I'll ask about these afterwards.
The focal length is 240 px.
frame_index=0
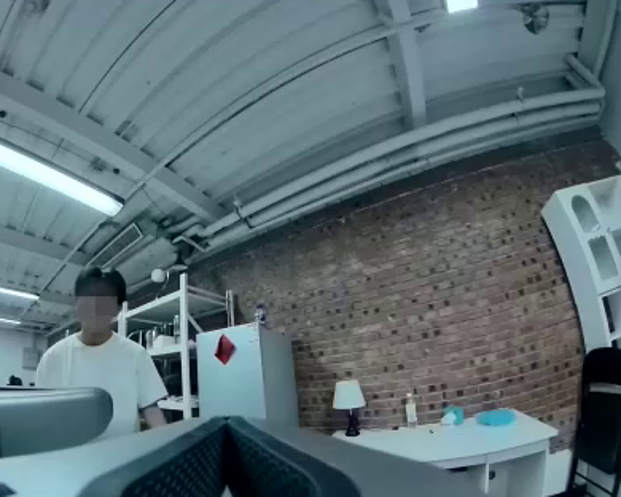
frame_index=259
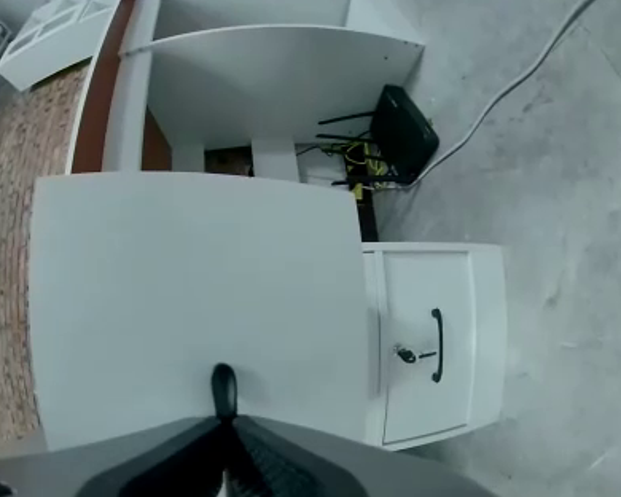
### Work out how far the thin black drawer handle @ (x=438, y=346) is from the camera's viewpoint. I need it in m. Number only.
0.37

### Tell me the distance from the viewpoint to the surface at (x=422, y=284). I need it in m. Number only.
0.39

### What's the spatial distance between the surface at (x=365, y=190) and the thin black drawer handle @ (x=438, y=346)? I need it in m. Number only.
0.69

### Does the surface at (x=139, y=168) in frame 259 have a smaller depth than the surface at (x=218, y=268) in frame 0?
Yes.

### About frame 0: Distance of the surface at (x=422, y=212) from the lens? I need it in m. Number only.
1.95

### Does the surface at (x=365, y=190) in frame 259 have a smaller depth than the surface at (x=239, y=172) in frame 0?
Yes.

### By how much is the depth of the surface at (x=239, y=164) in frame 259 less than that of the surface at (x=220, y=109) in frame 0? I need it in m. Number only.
0.64

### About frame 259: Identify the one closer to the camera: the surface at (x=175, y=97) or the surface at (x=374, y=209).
surface at (x=175, y=97)

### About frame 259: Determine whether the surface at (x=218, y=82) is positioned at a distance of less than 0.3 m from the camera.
No.

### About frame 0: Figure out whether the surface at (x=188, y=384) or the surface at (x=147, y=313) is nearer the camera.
surface at (x=188, y=384)

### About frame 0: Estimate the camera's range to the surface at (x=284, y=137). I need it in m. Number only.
1.97

